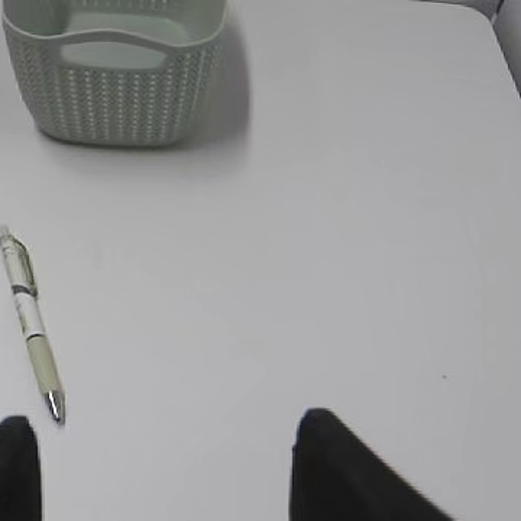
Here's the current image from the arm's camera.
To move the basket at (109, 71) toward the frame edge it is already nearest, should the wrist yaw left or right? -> Right
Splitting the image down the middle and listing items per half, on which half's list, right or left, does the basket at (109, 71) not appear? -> Right
